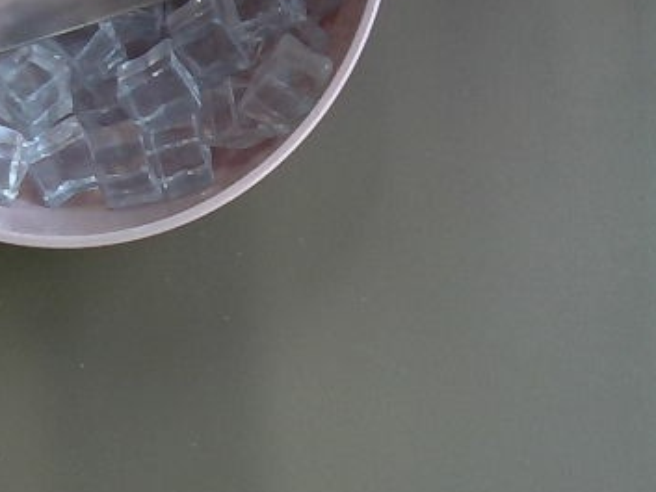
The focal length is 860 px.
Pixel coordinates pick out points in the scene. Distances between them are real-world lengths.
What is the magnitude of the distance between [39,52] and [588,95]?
20.7cm

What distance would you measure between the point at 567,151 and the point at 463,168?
4.0cm

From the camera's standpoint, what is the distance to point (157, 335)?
351mm

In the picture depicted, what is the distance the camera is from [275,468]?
13.72 inches

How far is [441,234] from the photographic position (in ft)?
1.14

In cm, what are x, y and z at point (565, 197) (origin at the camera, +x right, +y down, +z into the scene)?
(9.3, -1.9, 34.7)

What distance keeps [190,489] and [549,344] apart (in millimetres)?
157

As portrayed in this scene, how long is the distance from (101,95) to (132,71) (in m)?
0.01

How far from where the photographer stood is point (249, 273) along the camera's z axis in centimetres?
35.0

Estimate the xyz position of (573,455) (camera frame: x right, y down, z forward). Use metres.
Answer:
(0.097, 0.084, 0.345)

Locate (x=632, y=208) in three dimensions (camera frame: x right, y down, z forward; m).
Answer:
(0.118, -0.014, 0.346)

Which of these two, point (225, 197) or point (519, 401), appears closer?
point (225, 197)

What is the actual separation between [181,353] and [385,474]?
0.10m

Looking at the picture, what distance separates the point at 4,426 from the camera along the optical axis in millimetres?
352

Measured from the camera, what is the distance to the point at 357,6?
26.7 centimetres

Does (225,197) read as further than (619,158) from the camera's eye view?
No

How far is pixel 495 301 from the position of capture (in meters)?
0.35

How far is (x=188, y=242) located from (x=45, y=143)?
76mm

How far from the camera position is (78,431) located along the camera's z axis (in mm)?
351

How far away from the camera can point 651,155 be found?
1.135 feet

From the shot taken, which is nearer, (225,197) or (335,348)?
(225,197)
